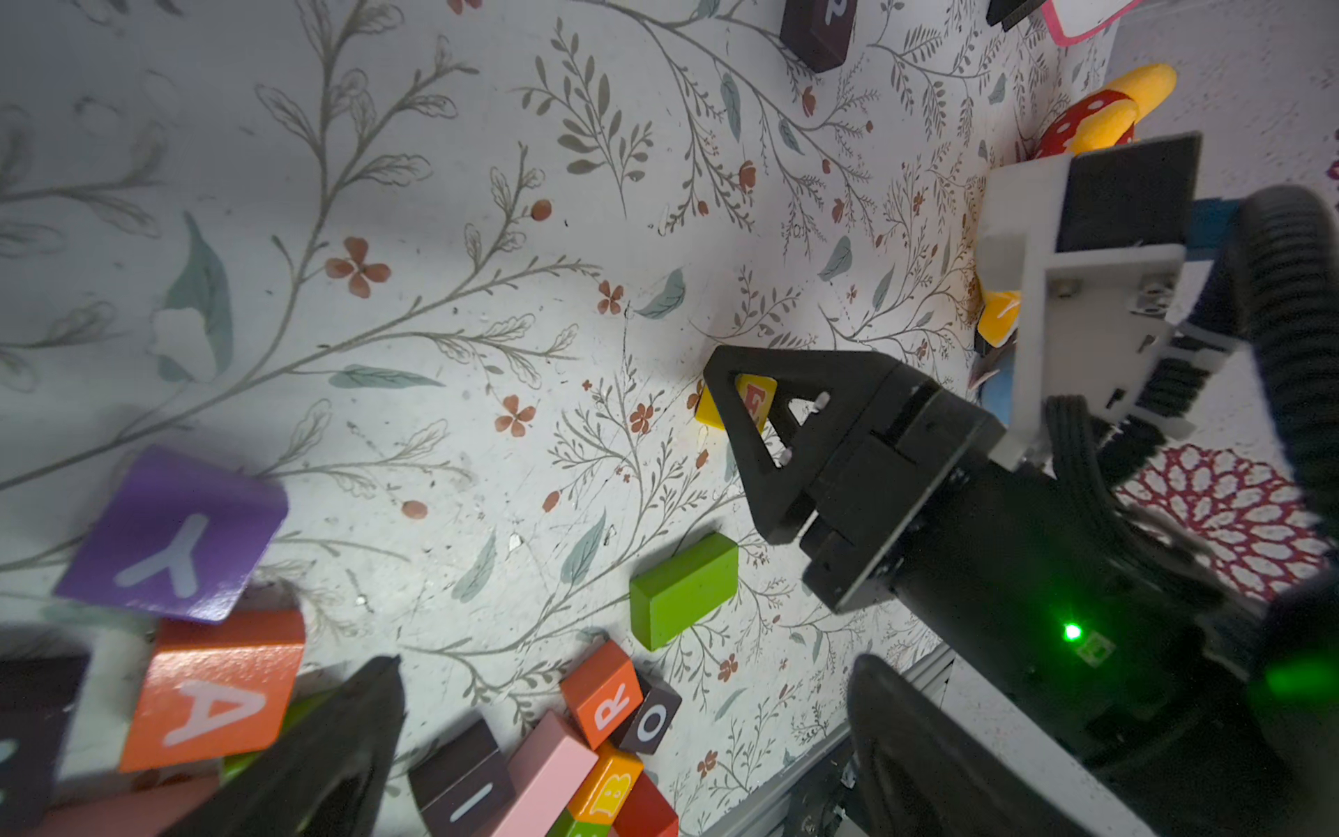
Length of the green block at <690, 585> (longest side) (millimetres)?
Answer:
61
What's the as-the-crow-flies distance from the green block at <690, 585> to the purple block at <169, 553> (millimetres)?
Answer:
180
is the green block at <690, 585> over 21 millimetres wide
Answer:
yes
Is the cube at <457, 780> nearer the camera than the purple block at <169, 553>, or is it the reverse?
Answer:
purple block
